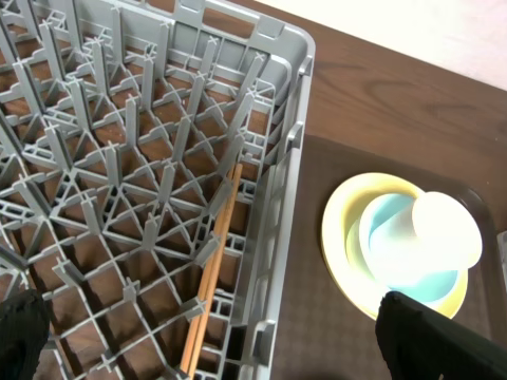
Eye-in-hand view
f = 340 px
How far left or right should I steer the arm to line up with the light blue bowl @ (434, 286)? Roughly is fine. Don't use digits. Twenty-three centimetres to the right.
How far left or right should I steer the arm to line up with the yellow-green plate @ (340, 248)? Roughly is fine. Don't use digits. Fifteen centimetres to the right.
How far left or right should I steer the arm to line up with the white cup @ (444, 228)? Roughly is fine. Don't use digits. Twenty-two centimetres to the right.
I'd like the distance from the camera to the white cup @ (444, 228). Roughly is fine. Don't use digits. Thirty-two centimetres.
